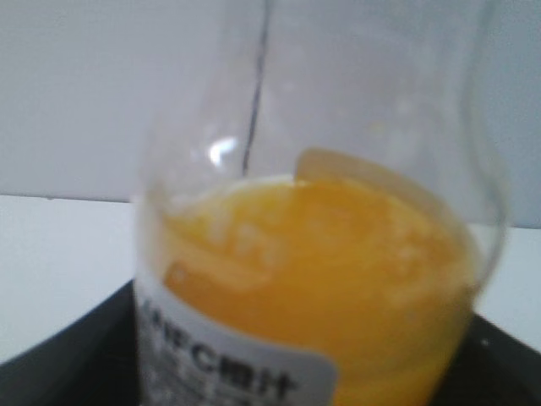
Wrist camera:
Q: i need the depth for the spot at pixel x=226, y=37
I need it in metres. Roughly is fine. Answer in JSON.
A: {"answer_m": 0.22}
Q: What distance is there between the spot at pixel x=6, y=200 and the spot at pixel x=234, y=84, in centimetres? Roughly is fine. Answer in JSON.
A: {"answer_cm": 16}
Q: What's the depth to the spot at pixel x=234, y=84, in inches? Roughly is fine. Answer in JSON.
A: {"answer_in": 10}
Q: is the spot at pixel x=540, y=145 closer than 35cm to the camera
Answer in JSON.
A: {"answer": true}
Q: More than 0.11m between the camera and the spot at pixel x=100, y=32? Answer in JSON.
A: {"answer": true}
